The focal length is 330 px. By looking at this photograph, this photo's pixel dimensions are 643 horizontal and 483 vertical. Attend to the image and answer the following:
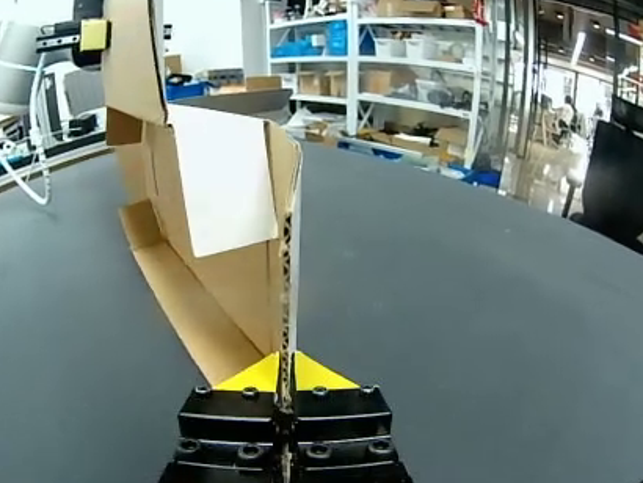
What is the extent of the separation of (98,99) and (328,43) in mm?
2189

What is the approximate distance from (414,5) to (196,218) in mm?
2733

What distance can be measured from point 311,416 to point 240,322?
134mm

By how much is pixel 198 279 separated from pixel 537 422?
0.259m

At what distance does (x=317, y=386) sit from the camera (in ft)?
0.293

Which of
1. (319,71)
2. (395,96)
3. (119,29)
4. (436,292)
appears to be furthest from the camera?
(319,71)

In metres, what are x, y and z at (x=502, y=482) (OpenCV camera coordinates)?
(0.093, 0.116, 0.111)

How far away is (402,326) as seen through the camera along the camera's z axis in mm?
215

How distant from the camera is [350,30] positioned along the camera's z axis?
8.250ft

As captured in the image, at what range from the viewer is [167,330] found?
0.655 ft

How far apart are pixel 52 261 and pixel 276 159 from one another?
0.996 feet

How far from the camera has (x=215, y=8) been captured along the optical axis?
291.5 cm

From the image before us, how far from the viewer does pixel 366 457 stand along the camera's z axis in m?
0.066

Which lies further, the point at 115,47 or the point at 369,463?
the point at 115,47

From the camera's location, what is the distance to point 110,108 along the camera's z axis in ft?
0.722

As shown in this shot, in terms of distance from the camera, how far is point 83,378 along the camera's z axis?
0.150 m

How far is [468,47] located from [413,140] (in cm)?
93.2

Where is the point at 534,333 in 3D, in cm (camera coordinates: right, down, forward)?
(16.1, 6.8, 20.4)

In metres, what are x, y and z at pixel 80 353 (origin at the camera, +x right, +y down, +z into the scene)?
(-0.157, 0.076, 0.167)

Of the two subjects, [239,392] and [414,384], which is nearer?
[239,392]

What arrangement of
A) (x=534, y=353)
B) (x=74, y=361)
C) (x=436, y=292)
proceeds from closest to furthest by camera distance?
(x=74, y=361), (x=534, y=353), (x=436, y=292)

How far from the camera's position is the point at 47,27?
174mm

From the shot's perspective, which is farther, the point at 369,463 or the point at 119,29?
the point at 119,29
